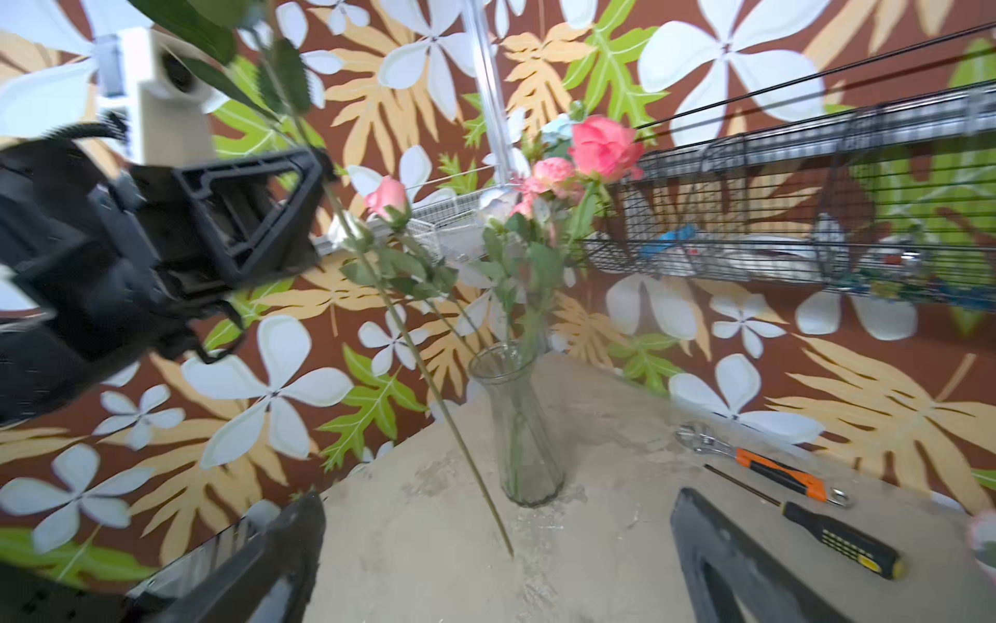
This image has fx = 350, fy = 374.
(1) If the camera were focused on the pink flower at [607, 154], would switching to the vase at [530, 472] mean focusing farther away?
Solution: yes
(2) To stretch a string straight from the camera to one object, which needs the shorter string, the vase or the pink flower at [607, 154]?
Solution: the pink flower
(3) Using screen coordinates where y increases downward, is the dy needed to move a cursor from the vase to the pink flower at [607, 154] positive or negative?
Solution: negative
